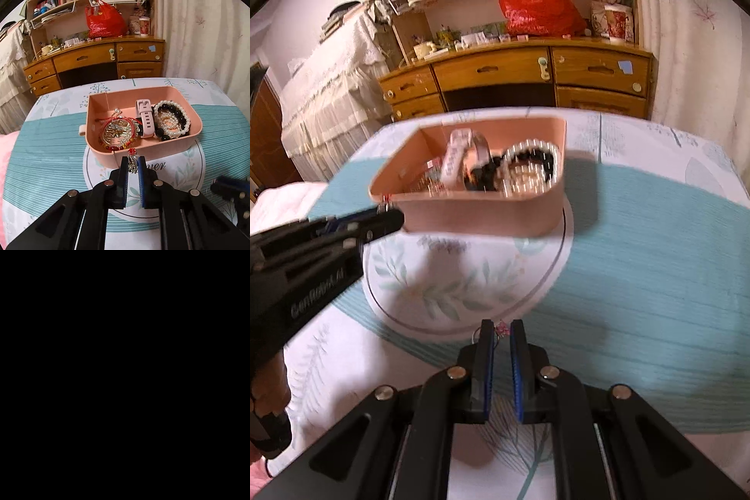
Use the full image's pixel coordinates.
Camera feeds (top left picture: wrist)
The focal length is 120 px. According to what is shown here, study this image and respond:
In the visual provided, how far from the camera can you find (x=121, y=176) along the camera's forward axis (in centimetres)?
8.7

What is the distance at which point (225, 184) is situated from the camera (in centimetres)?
8.6

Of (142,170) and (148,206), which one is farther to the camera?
(142,170)

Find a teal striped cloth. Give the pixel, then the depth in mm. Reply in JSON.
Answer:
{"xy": [45, 154], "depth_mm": 190}

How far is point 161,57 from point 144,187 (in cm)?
89.8

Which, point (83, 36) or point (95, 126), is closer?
point (95, 126)

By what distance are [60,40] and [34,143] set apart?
1.35 m

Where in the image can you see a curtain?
(218, 38)

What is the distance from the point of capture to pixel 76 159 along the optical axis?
181 millimetres

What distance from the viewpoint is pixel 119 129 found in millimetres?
199

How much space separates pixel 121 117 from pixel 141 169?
0.12 metres

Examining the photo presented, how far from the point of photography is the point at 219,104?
0.26m

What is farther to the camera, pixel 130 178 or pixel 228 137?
pixel 228 137

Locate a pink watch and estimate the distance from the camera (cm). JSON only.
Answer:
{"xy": [145, 119], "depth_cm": 16.1}

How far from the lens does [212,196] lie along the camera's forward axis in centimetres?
11.8

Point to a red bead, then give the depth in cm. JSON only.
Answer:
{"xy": [132, 151], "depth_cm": 12.1}

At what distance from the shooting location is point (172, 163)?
165mm

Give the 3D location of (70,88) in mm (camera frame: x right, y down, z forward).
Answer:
(-176, -119, 343)

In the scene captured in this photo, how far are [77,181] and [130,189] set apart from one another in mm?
81

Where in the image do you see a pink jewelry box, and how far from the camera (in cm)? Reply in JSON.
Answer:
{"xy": [170, 147], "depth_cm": 15.3}

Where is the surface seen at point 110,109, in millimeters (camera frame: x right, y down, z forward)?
(-32, -33, 247)

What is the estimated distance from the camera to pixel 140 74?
2.789 feet
